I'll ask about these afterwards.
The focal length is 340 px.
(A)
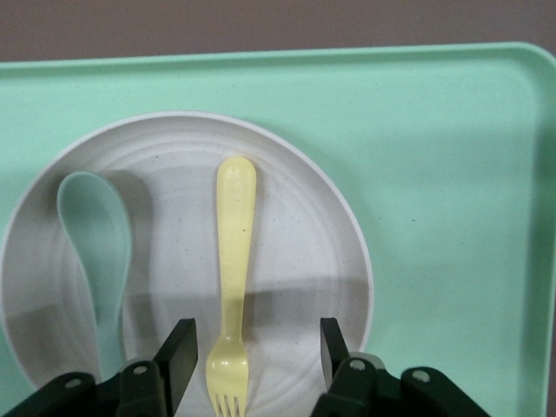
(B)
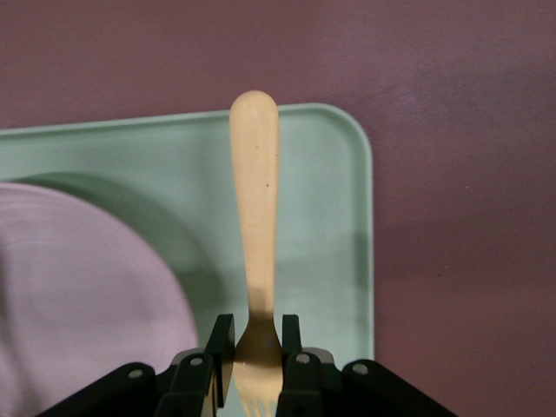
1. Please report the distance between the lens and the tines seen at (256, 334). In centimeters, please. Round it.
Around 15 cm.
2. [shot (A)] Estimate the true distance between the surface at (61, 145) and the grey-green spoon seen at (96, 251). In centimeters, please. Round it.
Around 7 cm.
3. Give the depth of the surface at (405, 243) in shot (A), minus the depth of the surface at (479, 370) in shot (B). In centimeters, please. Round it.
-5 cm.
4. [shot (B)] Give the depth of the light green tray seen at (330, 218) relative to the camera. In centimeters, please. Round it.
Around 22 cm.
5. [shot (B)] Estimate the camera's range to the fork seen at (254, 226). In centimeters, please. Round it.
Around 14 cm.
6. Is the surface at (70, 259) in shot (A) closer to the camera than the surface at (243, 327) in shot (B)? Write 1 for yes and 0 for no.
1
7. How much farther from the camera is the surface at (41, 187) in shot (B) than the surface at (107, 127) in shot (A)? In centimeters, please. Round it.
3 cm.
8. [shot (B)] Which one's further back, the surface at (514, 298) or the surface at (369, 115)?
The surface at (514, 298).
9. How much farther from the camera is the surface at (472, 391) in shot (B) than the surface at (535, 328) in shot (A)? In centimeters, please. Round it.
5 cm.
